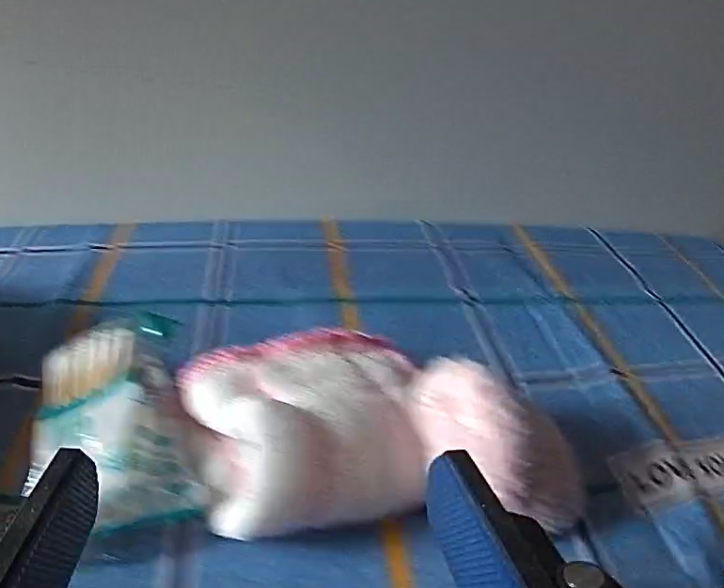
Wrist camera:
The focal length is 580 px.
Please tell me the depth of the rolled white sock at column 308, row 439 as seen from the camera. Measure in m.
0.185 m
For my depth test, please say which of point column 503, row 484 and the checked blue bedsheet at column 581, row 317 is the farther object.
the checked blue bedsheet at column 581, row 317
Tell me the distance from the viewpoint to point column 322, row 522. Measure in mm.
189 mm
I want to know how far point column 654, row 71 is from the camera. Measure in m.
0.428 m
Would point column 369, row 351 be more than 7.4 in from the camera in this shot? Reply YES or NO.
YES
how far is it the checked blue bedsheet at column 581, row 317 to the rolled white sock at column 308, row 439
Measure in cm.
23.8 cm
